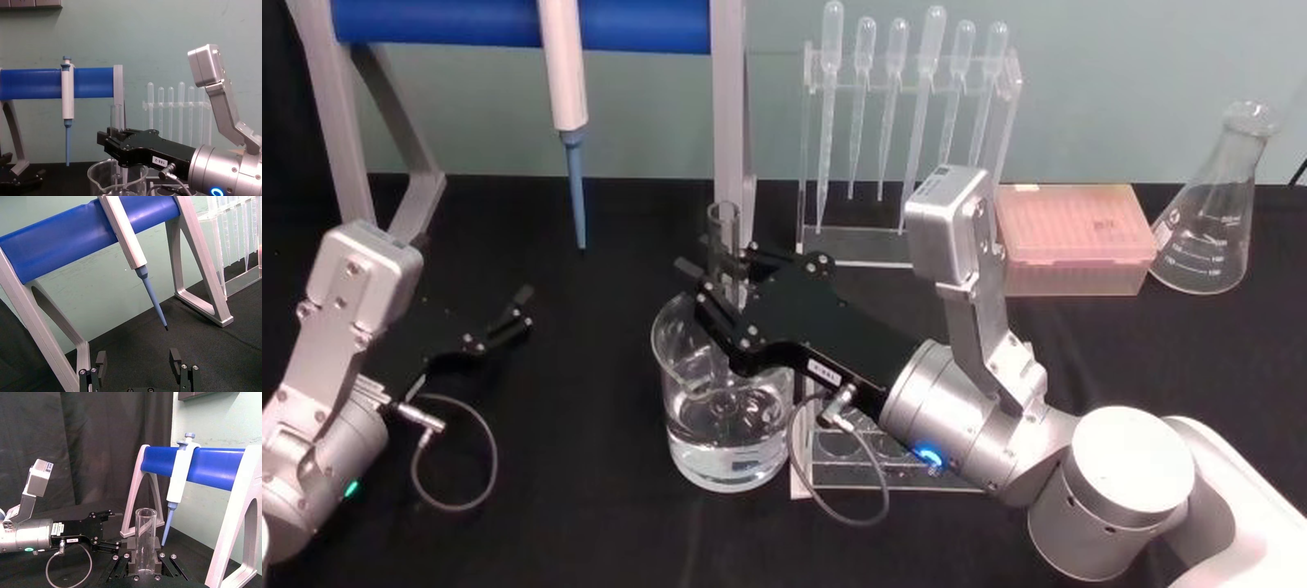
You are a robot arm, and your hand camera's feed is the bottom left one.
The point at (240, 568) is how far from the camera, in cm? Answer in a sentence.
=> The distance between the lens and the point at (240, 568) is 35.9cm.
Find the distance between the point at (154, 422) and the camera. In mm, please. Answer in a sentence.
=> The z-distance from the camera to the point at (154, 422) is 783mm.
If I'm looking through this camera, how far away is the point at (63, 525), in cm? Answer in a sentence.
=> The point at (63, 525) lies at roughly 32.2cm from the camera.
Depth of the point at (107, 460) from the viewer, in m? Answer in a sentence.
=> The distance from the camera to the point at (107, 460) is 0.770m.
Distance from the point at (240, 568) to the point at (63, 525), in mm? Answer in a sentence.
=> The 3D distance between the point at (63, 525) and the point at (240, 568) comes to 396mm.
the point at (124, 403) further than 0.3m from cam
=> Yes
